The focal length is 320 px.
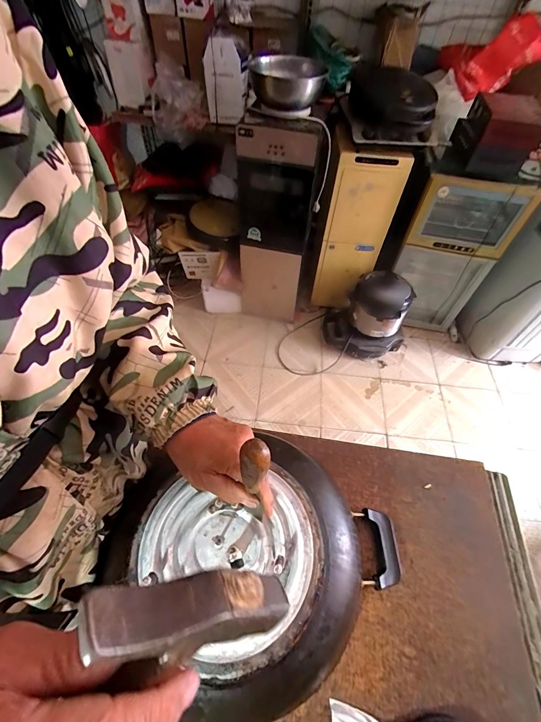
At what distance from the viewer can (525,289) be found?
1408 millimetres

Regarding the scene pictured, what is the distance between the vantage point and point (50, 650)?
0.459 ft

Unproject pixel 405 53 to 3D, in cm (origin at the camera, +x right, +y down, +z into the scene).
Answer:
(52.6, -120.0, 125.9)

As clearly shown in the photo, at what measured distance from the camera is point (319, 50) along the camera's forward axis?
4.207 feet

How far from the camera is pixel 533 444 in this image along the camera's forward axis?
1505 mm

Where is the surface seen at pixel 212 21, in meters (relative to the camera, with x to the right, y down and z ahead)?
(-0.251, -1.456, 1.384)

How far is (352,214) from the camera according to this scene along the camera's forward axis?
1422 millimetres

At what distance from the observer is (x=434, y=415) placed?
159.5 cm

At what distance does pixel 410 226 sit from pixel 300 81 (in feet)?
2.390

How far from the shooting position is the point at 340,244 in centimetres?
152.4

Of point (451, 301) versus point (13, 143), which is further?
point (451, 301)

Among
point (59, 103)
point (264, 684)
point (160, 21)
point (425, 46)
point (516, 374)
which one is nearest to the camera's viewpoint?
point (59, 103)

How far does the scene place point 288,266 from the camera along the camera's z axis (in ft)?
5.071

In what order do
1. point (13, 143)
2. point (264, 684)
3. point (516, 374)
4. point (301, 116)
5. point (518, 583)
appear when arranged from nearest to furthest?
1. point (13, 143)
2. point (264, 684)
3. point (518, 583)
4. point (301, 116)
5. point (516, 374)

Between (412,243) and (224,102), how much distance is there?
104.2 centimetres

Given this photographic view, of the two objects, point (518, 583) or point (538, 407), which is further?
point (538, 407)

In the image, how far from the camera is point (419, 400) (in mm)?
1628

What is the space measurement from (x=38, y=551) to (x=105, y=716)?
10.07 inches

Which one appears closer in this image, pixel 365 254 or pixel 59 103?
pixel 59 103

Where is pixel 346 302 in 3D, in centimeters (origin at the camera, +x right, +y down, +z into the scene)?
(41.5, -31.6, 175.7)

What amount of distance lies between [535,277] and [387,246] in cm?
67.2

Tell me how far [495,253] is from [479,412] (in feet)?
2.472

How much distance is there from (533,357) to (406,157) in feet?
4.118
